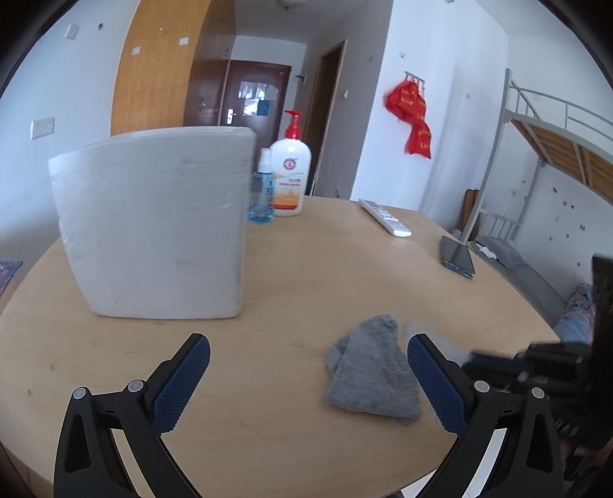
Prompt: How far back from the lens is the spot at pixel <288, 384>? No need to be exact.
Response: 17 cm.

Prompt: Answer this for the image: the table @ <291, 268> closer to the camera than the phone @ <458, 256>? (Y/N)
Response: Y.

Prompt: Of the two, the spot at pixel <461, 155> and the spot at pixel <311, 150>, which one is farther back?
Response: The spot at pixel <311, 150>.

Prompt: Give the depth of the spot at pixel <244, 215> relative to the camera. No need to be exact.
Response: 16 cm.

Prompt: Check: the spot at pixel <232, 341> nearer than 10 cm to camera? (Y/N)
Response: N.

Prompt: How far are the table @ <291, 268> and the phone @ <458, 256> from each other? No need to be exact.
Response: 36 cm.

